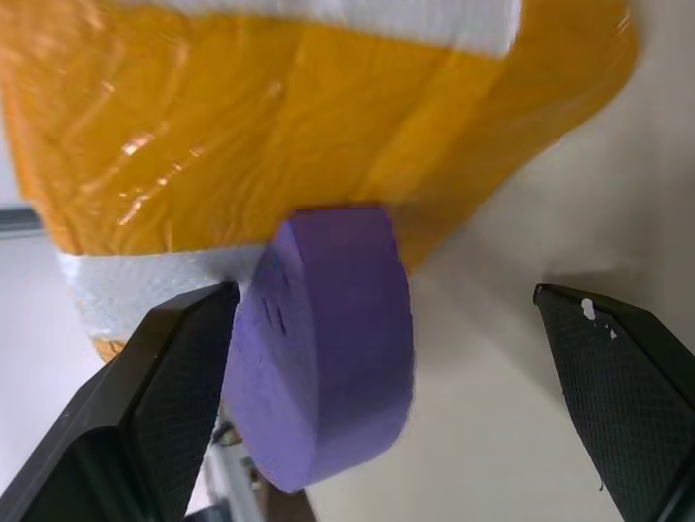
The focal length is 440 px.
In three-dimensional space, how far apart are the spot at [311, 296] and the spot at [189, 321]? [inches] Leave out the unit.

0.8

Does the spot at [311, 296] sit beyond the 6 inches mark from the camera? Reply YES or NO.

NO

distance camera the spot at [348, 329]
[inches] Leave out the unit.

3.1

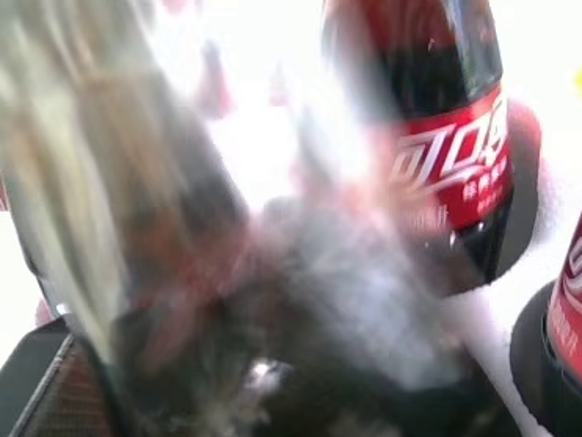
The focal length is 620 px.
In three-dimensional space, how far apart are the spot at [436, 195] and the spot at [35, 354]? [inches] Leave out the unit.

4.6

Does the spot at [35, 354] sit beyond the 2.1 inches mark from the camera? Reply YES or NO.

YES

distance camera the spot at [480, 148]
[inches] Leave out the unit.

6.4

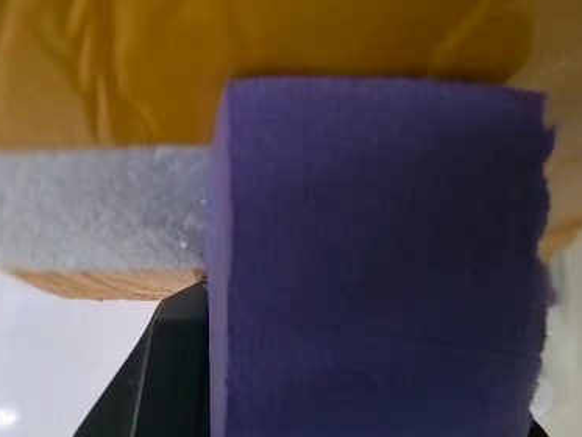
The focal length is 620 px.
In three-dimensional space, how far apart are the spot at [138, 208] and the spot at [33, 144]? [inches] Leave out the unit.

0.6

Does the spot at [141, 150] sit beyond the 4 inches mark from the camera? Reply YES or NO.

NO

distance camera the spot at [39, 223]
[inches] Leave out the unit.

3.1

